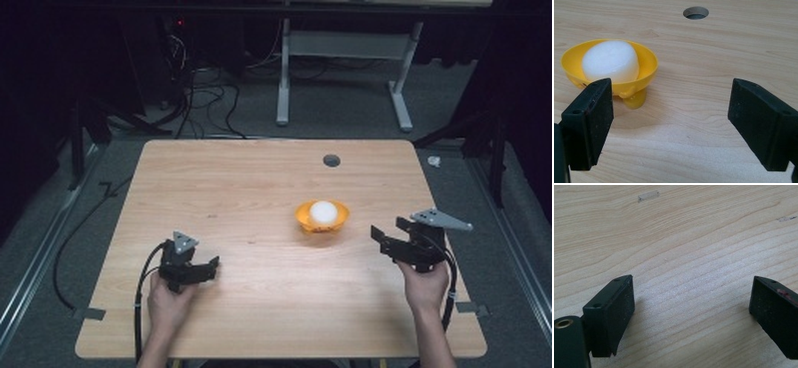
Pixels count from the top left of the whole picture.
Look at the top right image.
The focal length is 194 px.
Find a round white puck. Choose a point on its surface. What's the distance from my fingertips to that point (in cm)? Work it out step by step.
Where the fingertips would meet: at (670, 96), depth ≈ 11.2 cm
Round white puck: at (612, 61), depth ≈ 21.3 cm
Ahead = object depth - fingertip depth = 21.3 - 11.2 = 10.1 cm
Right of the fingertips ≈ -5.6 cm
Down from the fingertips ≈ -3.2 cm
Total distance = √(ahead² + right² + down²) = √(10.1² + (-5.6)² + (-3.2)²) = 12.0 cm
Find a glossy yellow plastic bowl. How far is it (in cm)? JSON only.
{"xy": [647, 67], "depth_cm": 23.4}
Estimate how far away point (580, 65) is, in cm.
25.5
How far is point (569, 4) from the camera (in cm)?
47.4
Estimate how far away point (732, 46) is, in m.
0.30
